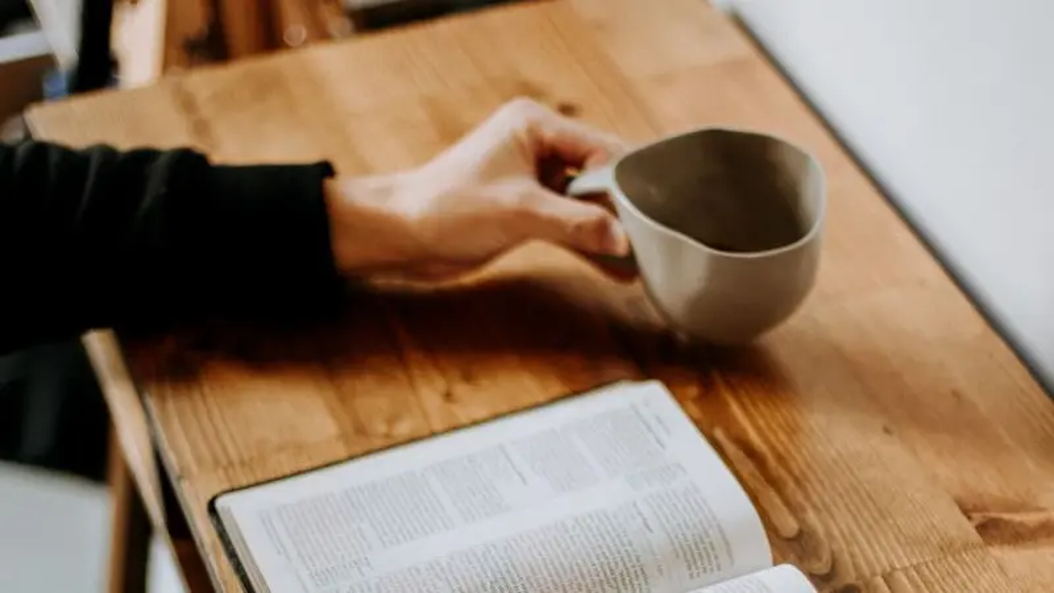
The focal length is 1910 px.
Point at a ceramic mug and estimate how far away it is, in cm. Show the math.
Location: (720, 228)
Endpoints: (622, 157), (806, 294)
Size in pixels = sqrt((806 - 622)^2 + (294 - 157)^2) = 229 px
Physical size: about 10.0 cm
Distance = focal length * physical size / size in pixels = 1910 * 10.0 / 229 = 83.4 cm
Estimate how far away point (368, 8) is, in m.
1.12
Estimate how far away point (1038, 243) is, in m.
0.83
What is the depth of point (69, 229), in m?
0.85
